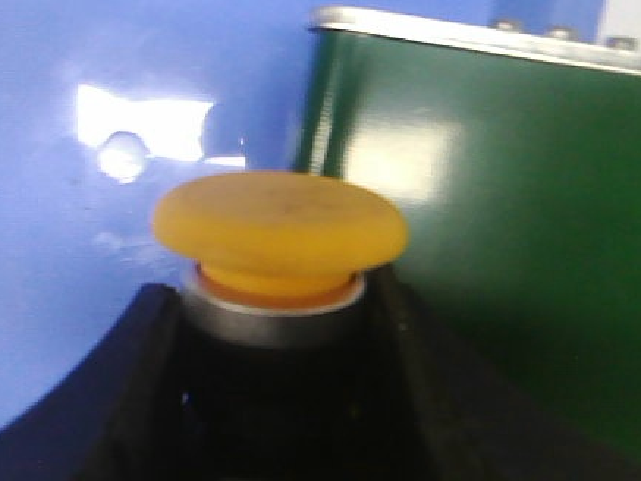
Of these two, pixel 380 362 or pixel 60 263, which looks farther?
pixel 60 263

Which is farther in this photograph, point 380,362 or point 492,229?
point 492,229

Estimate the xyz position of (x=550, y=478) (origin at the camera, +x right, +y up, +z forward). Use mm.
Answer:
(21, -22, 71)

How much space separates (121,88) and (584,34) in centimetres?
14.5

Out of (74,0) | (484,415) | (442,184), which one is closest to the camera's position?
(484,415)

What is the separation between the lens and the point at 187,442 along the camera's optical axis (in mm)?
115

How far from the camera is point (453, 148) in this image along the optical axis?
17.1 centimetres

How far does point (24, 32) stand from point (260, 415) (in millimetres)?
171

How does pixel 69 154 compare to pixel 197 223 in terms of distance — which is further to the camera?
pixel 69 154

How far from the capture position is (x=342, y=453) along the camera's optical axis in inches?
4.56

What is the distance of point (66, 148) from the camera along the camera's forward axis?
0.231 metres

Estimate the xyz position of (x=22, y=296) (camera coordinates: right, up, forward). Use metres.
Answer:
(-0.098, -0.019, 0.236)

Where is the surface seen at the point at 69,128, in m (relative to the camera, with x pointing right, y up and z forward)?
(-0.082, 0.037, 0.230)

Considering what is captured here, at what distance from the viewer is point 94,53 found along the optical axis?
0.227 metres

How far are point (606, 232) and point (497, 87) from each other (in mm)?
43

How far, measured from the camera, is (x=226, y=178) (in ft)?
0.427

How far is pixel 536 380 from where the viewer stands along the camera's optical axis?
18.0 centimetres

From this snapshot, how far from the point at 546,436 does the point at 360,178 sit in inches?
3.89

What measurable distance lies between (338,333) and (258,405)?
1.6 centimetres

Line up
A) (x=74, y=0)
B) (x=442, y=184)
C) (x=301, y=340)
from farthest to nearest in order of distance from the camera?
(x=74, y=0) > (x=442, y=184) > (x=301, y=340)

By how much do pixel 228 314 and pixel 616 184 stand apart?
10.9 centimetres

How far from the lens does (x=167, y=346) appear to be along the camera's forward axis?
0.348ft

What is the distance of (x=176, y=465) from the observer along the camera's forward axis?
11.2 cm
